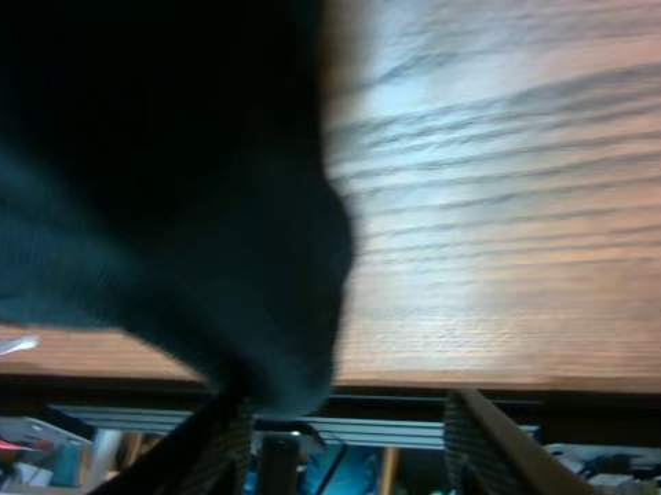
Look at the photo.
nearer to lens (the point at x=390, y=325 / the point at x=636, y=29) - the point at x=636, y=29
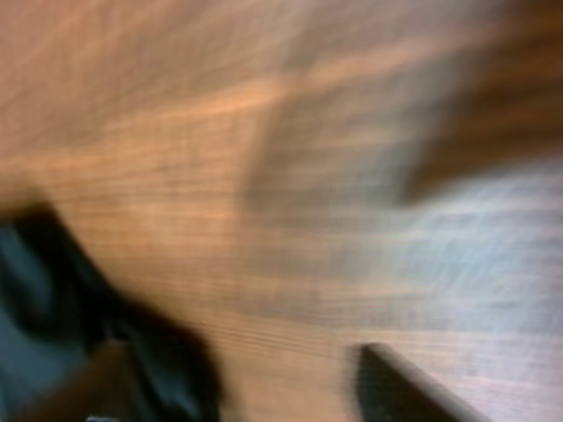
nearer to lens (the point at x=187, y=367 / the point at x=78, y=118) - the point at x=78, y=118
